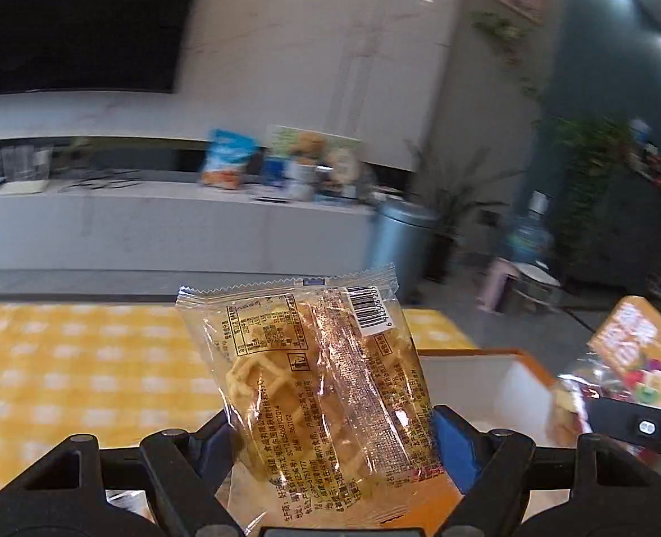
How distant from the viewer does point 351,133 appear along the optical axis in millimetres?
1822

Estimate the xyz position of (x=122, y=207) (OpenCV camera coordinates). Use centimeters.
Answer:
(-74.7, -23.5, 137.5)

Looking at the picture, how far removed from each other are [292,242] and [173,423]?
1313 mm

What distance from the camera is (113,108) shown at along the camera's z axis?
4.664 feet

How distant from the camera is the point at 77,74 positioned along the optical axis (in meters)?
1.237

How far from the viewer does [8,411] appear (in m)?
0.323

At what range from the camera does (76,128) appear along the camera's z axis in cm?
139.3

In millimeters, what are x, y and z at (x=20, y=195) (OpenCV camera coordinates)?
(-1112, -298, 1193)

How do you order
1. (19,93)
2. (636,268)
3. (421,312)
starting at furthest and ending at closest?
(636,268), (19,93), (421,312)

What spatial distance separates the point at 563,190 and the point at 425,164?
105.0 cm

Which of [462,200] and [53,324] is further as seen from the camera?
[462,200]

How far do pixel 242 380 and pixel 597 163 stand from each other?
2.719 m

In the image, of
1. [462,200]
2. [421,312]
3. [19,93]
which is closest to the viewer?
[421,312]

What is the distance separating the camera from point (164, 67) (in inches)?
53.34

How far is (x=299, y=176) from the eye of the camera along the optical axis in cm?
170.8

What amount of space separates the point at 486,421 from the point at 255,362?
44.8 centimetres

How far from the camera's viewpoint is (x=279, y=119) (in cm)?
168.6

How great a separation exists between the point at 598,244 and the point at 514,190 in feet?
2.347

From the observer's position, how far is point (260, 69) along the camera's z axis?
1.566 meters

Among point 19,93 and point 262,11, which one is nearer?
point 19,93

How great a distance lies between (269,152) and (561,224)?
1868 mm

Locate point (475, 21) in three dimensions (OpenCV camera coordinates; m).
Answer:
(0.716, -1.277, 1.774)

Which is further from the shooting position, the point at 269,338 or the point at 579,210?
the point at 579,210
